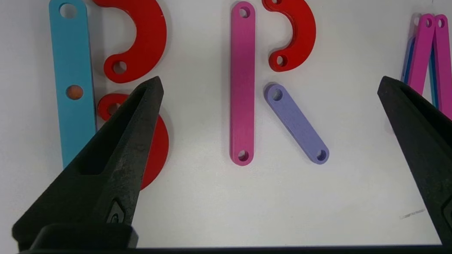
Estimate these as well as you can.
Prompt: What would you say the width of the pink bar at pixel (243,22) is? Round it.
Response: 2 cm.

